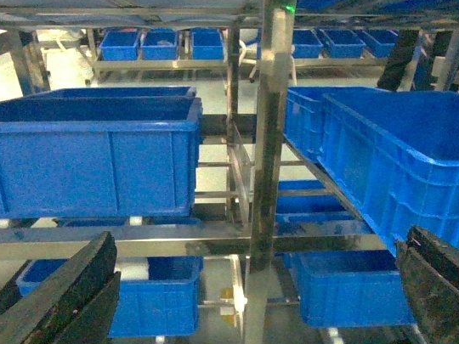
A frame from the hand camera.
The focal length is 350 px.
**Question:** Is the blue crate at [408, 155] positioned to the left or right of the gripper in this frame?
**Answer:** Right.

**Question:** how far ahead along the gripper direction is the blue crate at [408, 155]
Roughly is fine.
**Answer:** 321 mm or so.

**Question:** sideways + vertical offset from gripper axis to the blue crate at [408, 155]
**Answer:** It's 228 mm to the right and 146 mm down in the gripper's frame.

